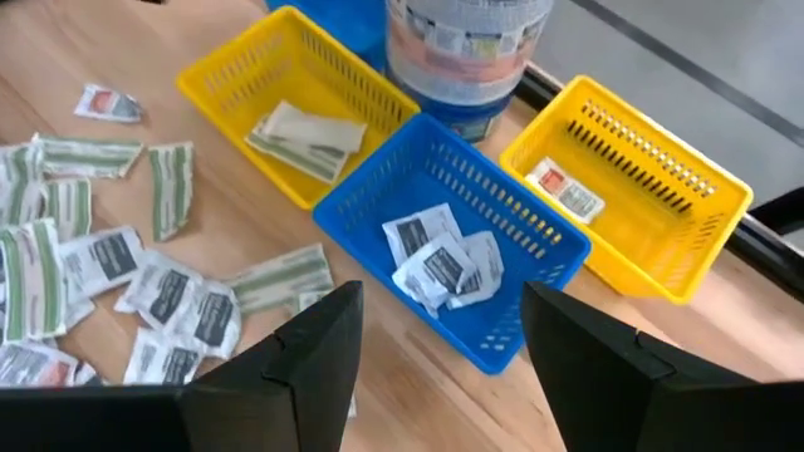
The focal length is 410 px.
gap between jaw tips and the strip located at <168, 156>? 31.7 centimeters
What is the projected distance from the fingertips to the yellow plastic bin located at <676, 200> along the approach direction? 22.1 centimeters
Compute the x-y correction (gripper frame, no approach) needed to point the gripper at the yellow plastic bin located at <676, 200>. Right by 20.7 centimeters, down by 4.1 centimeters
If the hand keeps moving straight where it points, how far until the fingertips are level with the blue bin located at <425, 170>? 23.3 centimeters
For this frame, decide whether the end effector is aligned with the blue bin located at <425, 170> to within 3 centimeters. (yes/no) Yes
